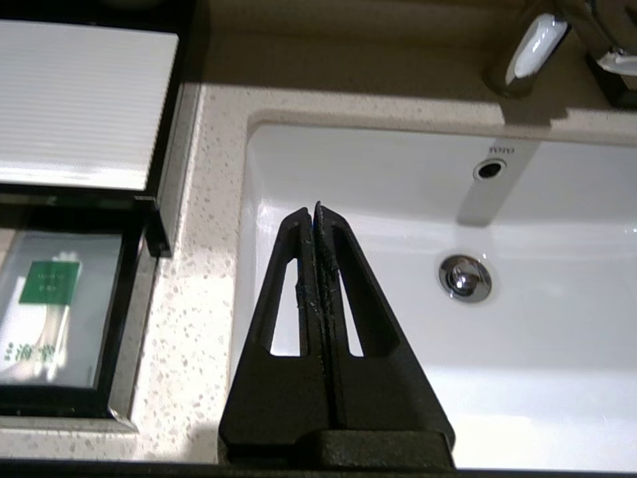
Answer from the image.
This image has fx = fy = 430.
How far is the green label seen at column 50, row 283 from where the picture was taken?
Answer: Somewhere near 23.7 cm.
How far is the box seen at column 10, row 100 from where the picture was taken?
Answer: Somewhere near 25.0 cm.
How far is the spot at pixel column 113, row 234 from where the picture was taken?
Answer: Somewhere near 26.0 cm.
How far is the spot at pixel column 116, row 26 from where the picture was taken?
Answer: Somewhere near 29.9 cm.
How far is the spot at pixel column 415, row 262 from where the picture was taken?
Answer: Somewhere near 48.3 cm.
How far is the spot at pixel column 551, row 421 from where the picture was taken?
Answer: Somewhere near 40.9 cm.
